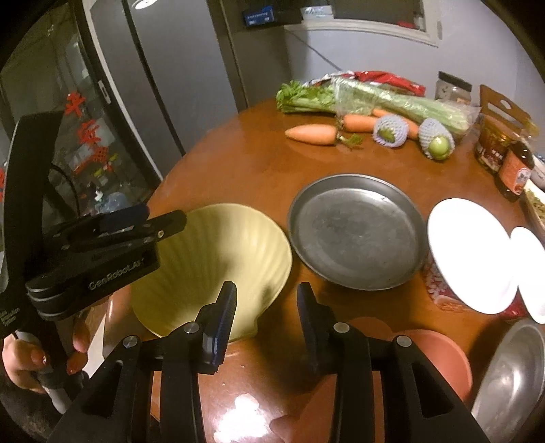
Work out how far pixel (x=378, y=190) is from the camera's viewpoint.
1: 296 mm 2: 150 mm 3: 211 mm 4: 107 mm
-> 3
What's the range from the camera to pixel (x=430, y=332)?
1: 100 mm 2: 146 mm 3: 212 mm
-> 1
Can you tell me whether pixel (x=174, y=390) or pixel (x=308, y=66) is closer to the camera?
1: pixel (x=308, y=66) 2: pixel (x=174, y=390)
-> 2
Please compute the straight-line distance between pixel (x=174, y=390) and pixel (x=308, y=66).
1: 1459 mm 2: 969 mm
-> 1
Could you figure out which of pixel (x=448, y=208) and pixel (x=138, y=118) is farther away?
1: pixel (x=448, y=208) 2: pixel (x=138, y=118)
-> 2
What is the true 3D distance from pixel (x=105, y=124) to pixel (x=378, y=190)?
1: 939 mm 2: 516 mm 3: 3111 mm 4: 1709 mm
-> 4
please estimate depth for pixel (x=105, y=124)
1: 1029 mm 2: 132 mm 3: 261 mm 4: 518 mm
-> 1
